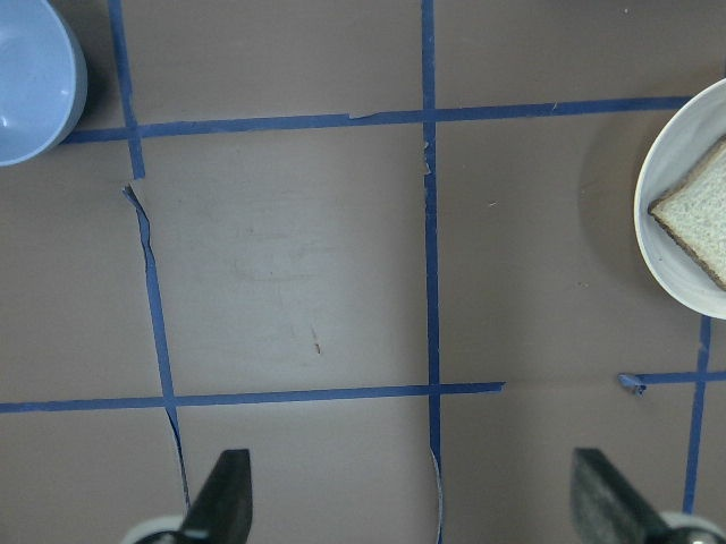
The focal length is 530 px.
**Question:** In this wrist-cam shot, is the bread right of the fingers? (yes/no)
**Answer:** yes

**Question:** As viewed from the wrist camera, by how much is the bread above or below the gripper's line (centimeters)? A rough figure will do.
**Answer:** 8cm up

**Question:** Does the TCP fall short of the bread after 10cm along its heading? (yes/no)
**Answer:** yes

